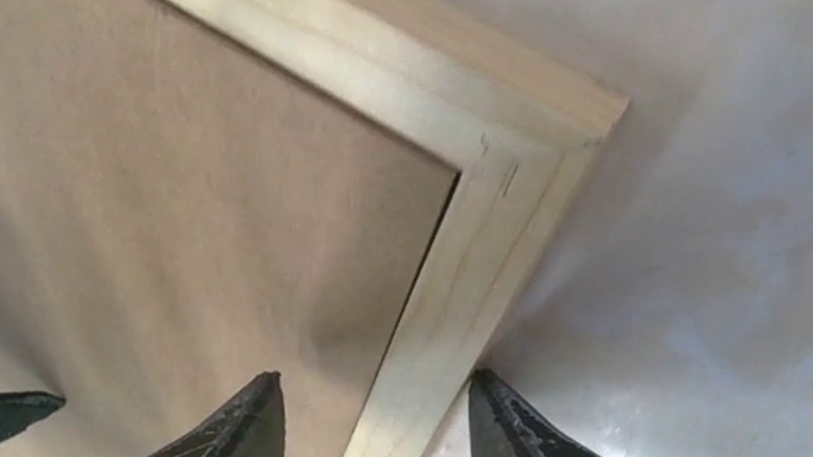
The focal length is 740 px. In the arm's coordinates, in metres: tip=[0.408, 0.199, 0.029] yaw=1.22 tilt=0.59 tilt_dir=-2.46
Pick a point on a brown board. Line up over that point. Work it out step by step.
Brown board: at (44, 200)
Where the gripper would land: (382, 377)
Error right in the picture ≈ -0.100 m
Error up in the picture ≈ 0.014 m
Picture right, in the arm's axes = (cos(yaw), sin(yaw)) = (cos(1.22), sin(1.22)) = (0.344, 0.939)
Picture up, in the arm's axes = (-sin(yaw), cos(yaw)) = (-0.939, 0.344)
Move = error right × picture right + error up × picture up = -0.100 × (0.344, 0.939) + 0.014 × (-0.939, 0.344) = (-0.048, -0.089) m
Goal = tip + move = (0.408, 0.199) + (-0.048, -0.089) = (0.360, 0.110) m
Length of the move = √((-0.048)² + (-0.089)²) = 0.101 m
Lined up to begin with (within 0.02 m)? 0.101 ≥ 0.02, so no
